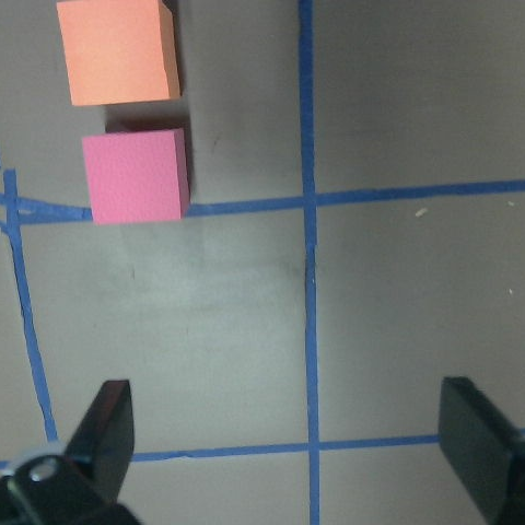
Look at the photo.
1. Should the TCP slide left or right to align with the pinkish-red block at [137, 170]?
Left, judging by the image.
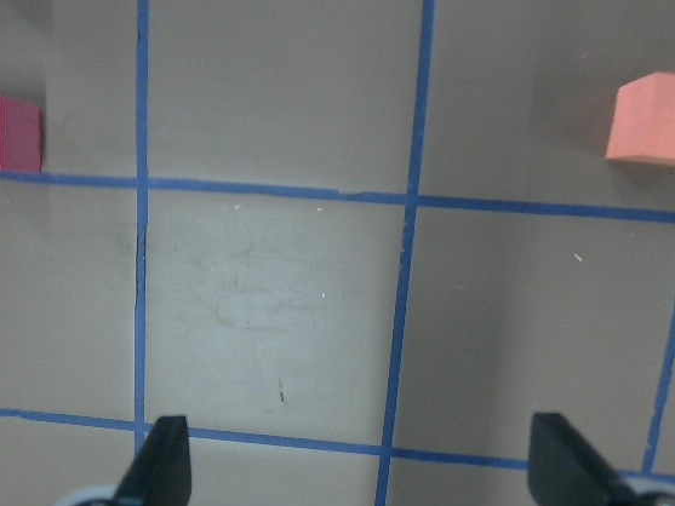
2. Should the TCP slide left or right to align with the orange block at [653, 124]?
Right, judging by the image.
